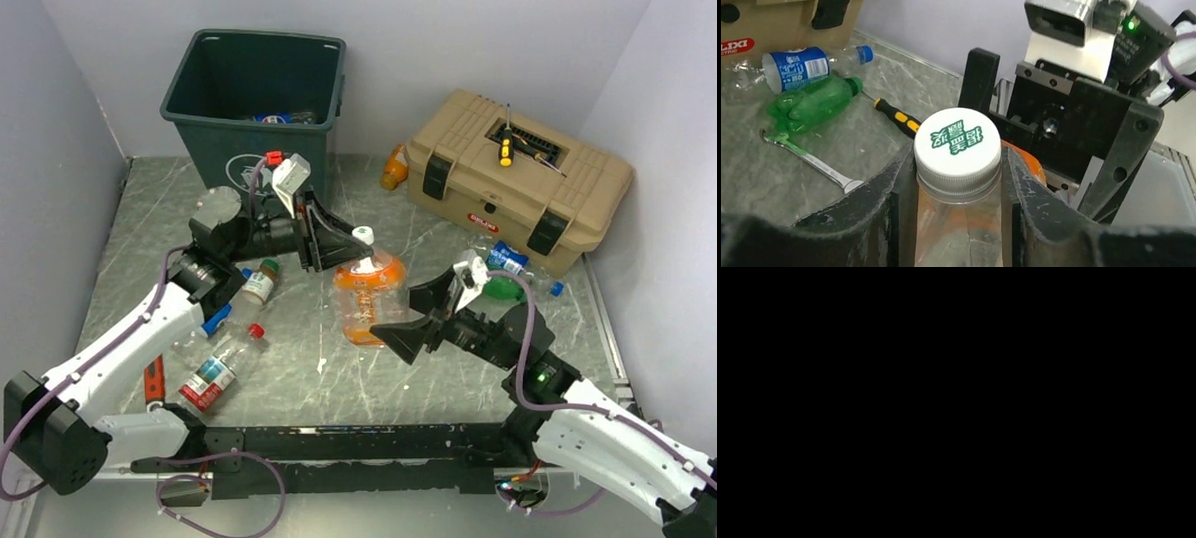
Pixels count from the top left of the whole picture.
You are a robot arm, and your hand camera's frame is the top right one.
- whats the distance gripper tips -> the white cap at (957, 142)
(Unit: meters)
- 0.025 m
